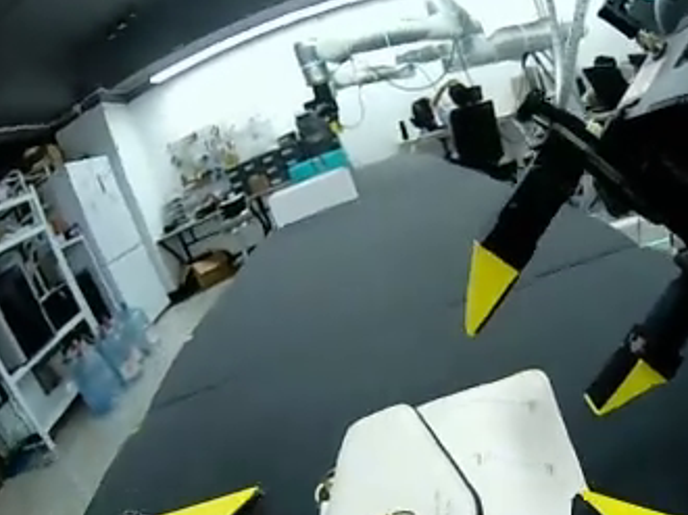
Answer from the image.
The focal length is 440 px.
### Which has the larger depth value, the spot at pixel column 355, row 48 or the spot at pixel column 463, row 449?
The spot at pixel column 355, row 48.

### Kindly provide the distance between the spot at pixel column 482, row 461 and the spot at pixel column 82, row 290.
4.38 m.

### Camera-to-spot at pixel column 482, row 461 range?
0.19 m.

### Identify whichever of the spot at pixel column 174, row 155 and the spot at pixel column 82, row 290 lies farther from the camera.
The spot at pixel column 174, row 155.

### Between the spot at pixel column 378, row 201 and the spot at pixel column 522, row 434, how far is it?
1.18 m.

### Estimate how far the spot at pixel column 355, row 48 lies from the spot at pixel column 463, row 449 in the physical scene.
1.47 m.

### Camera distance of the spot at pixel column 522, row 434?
0.19 m.

